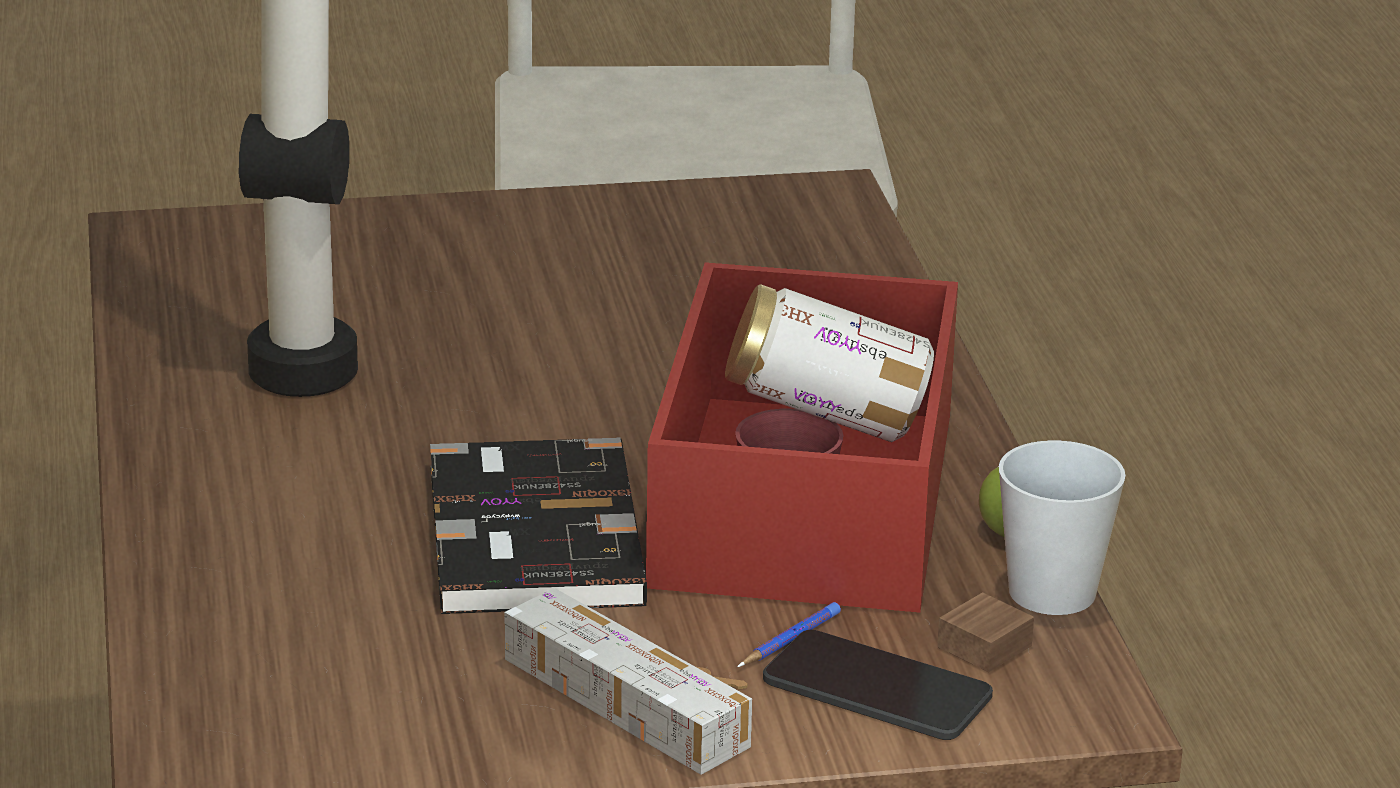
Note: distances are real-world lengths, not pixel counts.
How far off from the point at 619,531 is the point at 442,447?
0.185 m

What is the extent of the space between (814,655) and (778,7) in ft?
10.383

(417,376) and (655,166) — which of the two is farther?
(655,166)

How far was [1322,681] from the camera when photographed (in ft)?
12.058

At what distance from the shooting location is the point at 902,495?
2.376 m

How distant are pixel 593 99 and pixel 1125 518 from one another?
801 millimetres

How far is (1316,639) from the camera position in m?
3.751

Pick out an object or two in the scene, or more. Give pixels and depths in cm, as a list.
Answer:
- pen [792, 633]: 237.6 cm
- cup [1057, 522]: 237.1 cm

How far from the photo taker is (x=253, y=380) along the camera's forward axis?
2.703 metres

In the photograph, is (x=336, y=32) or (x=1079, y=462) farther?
(x=336, y=32)

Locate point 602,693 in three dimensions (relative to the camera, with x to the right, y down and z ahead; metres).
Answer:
(-0.066, 0.204, 2.281)

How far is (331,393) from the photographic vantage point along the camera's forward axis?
106.15 inches

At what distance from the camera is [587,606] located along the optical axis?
7.679ft

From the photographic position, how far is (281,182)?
8.565ft

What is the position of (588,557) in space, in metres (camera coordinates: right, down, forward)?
(-0.081, 0.119, 2.439)

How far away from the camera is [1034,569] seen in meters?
2.401

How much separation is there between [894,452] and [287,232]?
50.7 cm

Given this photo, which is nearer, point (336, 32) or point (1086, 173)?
point (1086, 173)
